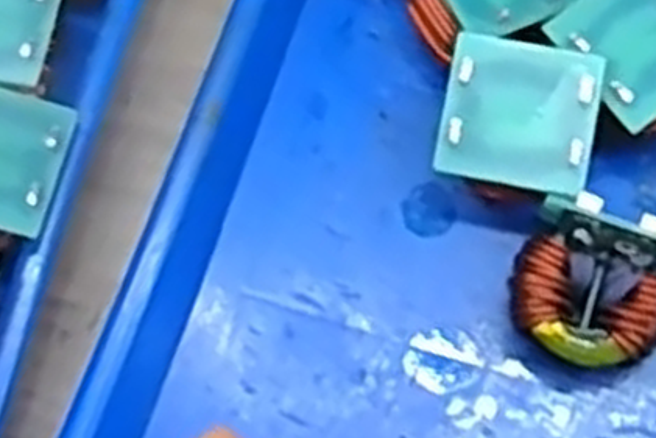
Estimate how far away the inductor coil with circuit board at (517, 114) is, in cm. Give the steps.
Endpoints: (444, 99), (596, 129)
Physical size ~ 5.1 cm
Apparent size = sqrt((596 - 444)**2 + (129 - 99)**2) = 155 px
Focal length ~ 1170 px
Distance = focal length * physical size / apparent size = 1170 * 5.1 / 155 = 38.5 cm
